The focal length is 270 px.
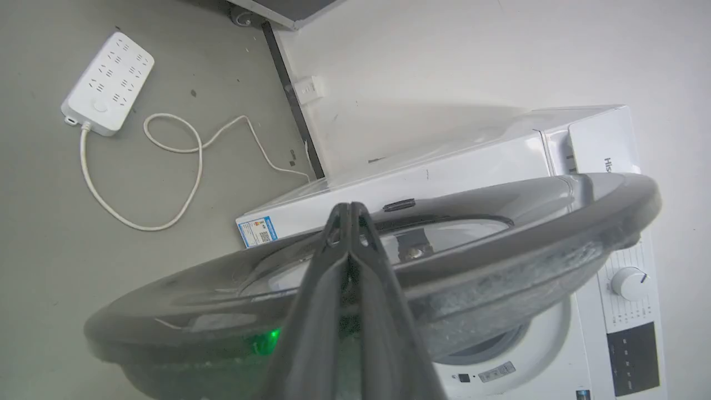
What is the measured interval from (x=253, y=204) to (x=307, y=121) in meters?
0.534

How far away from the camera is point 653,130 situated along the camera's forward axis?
0.756 metres

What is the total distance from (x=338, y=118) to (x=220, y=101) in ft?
1.585

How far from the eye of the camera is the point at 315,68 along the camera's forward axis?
1159 millimetres

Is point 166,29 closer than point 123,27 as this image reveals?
No

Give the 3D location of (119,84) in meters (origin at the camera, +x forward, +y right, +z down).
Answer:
(0.550, -0.495, -0.229)

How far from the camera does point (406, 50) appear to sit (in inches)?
39.99

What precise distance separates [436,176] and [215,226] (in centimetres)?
56.2

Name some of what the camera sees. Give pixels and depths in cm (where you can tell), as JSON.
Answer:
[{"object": "door", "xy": [500, 266]}, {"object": "white power strip", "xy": [109, 83], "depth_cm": 53.3}]

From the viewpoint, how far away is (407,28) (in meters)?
0.999

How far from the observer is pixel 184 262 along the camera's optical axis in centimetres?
60.6

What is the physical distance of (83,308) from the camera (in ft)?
1.430

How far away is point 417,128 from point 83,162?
966 millimetres

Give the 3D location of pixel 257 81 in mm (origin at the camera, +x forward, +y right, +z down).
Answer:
(1013, -364, -419)

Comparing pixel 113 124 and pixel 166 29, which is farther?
pixel 166 29

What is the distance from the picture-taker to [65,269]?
1.404 feet

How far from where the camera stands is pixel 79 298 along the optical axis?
43.5 centimetres

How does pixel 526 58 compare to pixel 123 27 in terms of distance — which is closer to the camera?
pixel 123 27
